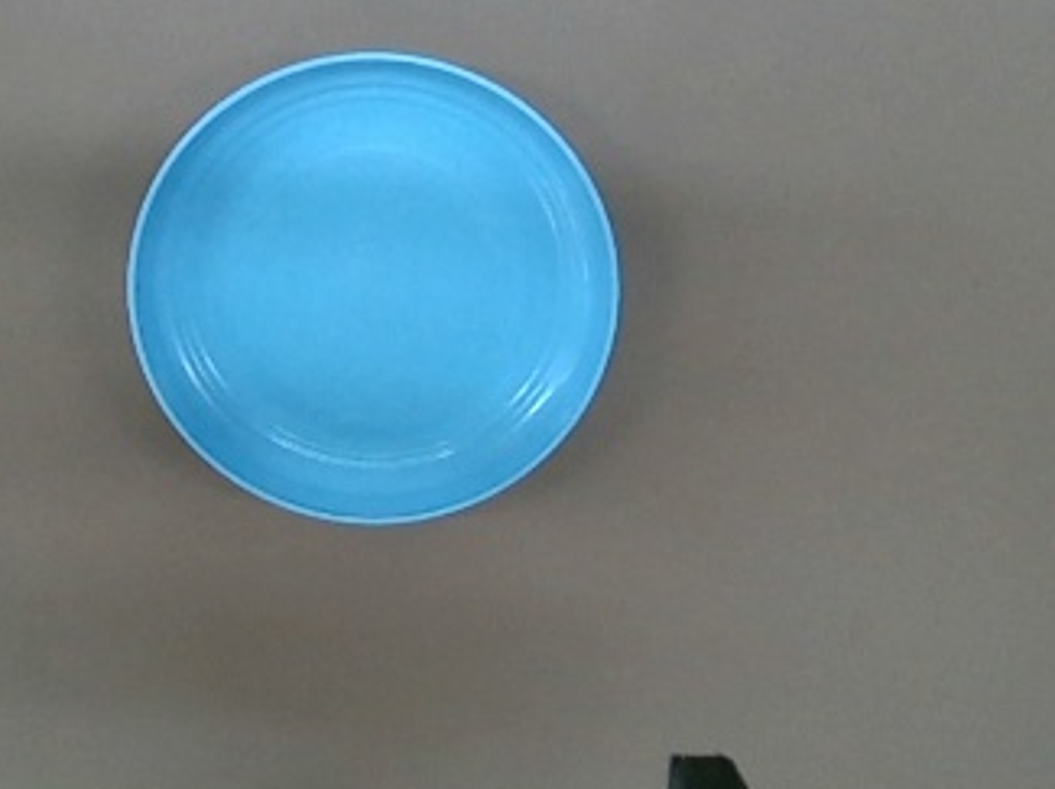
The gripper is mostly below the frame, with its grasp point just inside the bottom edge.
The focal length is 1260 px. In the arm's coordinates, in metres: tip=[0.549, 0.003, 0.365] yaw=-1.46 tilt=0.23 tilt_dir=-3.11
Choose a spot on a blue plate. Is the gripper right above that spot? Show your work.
Blue plate: pixel (374, 245)
Going straight down, the gripper lands at: (369, 178)
Gap right in the image ~ 0.001 m
Gap up in the image ~ -0.027 m
Image right, in the arm's axes = (cos(yaw), sin(yaw)) = (cos(-1.46), sin(-1.46)) = (0.111, -0.994)
Image up, in the arm's axes = (-sin(yaw), cos(yaw)) = (0.994, 0.111)
Move = gap right * image right + gap up * image up = 0.001 * (0.111, -0.994) + (-0.027) * (0.994, 0.111) = (-0.027, -0.004) m
New position = tip + move = (0.549, 0.003) + (-0.027, -0.004) = (0.522, -0.001) m
Length of the move = sqrt((-0.027)**2 + (-0.004)**2) = 0.027 m
Lined up (within 0.02 m)? 0.027 >= 0.02, so no
